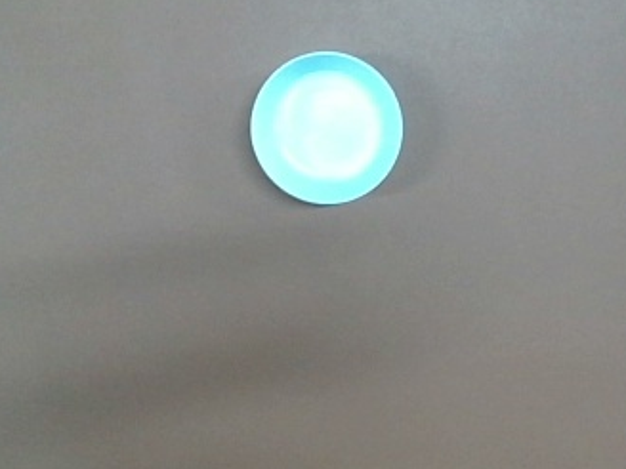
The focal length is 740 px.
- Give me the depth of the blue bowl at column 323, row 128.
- 62.5 cm
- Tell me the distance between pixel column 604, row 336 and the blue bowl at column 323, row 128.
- 31.7 cm
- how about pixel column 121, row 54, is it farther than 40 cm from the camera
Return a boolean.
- true
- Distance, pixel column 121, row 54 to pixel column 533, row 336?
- 43.3 cm
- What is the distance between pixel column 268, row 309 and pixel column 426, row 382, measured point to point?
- 16.0 cm
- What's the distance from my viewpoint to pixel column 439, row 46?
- 61.7 cm
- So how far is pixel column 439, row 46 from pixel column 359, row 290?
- 22.1 cm
